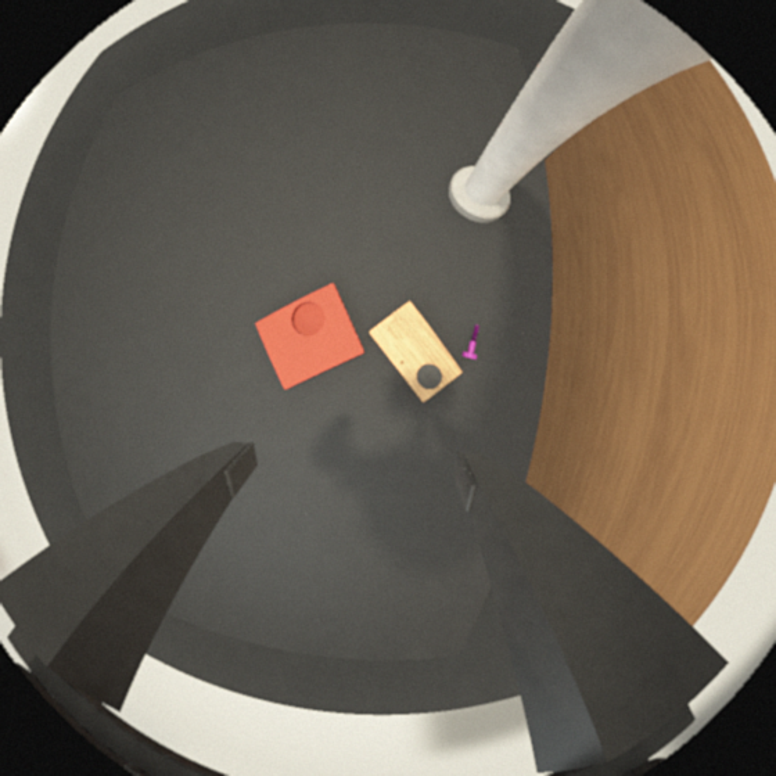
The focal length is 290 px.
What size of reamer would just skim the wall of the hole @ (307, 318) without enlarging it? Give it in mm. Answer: 45 mm.
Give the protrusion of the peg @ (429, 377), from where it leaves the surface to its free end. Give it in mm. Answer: 9 mm.
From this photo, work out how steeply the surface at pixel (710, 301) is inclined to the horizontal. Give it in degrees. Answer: 90°.
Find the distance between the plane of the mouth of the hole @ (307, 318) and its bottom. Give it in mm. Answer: 14 mm.
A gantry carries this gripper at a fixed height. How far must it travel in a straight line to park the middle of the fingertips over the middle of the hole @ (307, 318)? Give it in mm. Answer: 107 mm.
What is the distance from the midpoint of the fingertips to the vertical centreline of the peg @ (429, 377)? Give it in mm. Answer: 75 mm.
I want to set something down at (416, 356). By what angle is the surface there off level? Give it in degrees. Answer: 1°.
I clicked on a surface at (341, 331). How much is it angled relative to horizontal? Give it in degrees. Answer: 0°.
